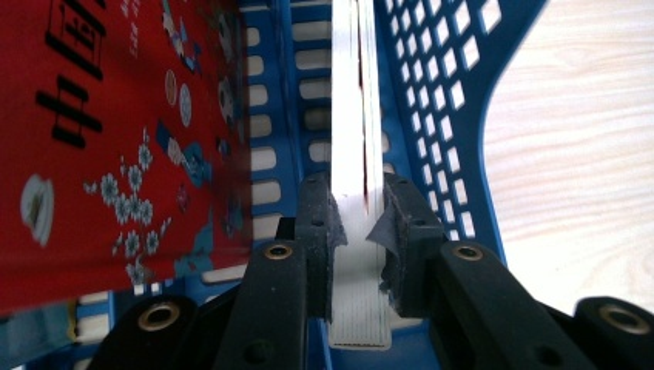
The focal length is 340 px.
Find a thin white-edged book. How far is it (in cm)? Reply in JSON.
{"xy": [357, 154], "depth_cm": 10.9}
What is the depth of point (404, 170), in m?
0.237
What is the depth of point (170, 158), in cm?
11.7
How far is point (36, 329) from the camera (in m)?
0.179
